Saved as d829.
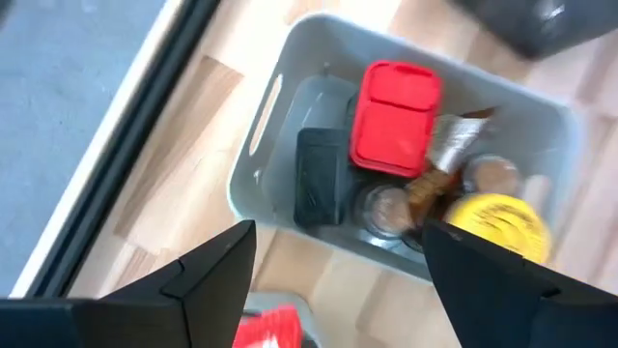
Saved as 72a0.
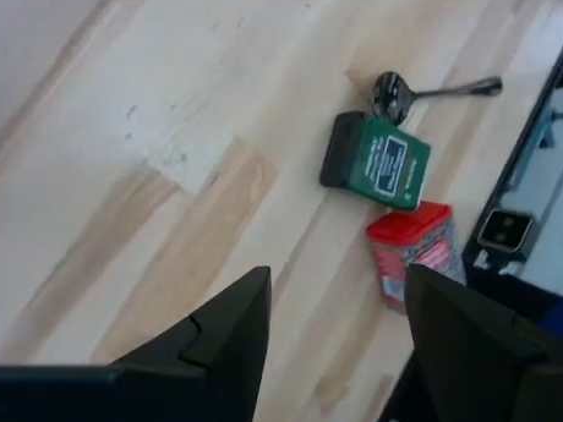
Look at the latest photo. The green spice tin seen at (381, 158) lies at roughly 29.5 cm from the camera.
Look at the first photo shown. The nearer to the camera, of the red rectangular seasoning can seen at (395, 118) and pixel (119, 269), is the red rectangular seasoning can seen at (395, 118).
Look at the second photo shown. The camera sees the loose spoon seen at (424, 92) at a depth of 34.5 cm.
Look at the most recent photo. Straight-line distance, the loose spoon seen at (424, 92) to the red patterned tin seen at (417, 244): 13.9 cm.
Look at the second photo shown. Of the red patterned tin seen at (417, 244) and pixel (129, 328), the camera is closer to pixel (129, 328).
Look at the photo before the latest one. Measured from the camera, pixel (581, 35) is 23.7 cm away.
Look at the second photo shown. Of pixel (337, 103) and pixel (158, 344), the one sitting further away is pixel (337, 103).
